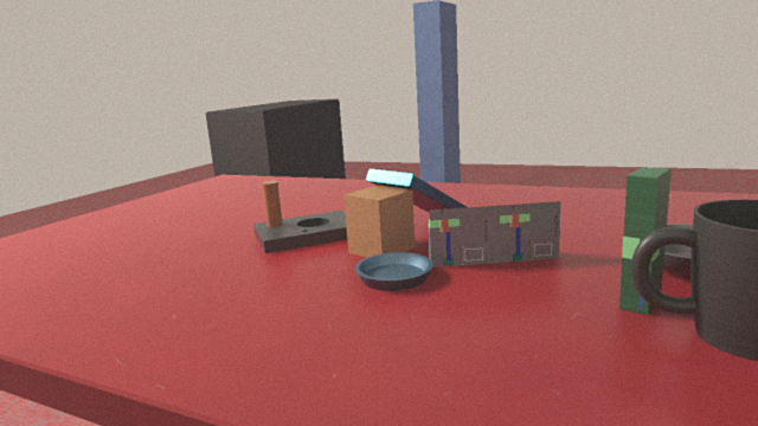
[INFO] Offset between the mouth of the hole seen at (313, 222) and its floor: 1 cm
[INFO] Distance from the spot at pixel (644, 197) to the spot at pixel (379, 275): 20 cm
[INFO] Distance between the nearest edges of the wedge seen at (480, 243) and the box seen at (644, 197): 8 cm
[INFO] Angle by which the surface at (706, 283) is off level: 85°
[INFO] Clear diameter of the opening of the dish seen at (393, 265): 6 cm
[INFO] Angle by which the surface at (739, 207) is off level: 90°
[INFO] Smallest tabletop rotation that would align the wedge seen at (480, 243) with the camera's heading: 89°
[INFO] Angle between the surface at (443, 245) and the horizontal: 90°
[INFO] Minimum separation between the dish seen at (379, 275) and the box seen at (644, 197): 14 cm
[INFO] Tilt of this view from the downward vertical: 75°
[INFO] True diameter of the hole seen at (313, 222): 4 cm
